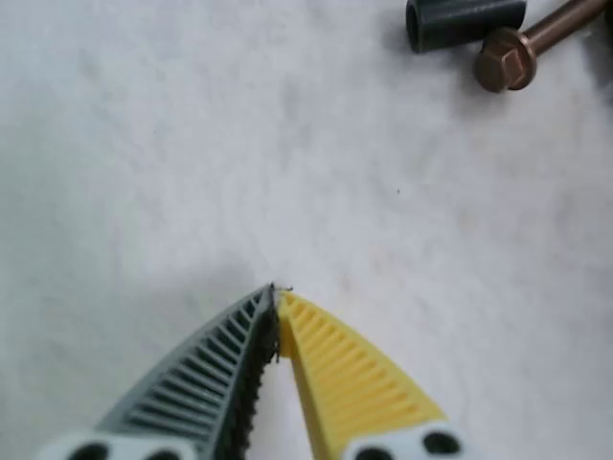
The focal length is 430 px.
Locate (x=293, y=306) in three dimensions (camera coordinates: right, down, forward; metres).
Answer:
(-0.001, 0.023, 0.121)

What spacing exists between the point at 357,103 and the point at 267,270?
0.060 m

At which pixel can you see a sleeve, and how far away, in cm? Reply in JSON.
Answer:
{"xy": [464, 22], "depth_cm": 12.7}

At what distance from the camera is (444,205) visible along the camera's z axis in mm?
133

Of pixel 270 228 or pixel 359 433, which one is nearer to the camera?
pixel 359 433

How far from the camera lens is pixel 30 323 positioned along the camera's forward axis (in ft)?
0.441

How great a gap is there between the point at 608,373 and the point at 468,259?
0.052 metres

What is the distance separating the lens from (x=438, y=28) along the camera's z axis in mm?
127

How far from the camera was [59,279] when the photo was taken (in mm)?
135

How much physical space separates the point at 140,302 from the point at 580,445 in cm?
13.7

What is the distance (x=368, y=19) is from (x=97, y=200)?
10.3cm

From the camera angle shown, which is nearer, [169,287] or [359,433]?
[359,433]

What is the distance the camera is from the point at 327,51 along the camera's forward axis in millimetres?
139

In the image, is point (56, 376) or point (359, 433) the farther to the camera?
point (56, 376)

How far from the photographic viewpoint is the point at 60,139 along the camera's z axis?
0.458ft

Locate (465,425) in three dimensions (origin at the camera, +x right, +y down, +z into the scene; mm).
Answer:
(48, 58, 126)

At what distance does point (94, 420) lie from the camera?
0.431 ft

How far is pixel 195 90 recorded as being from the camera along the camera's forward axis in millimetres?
139
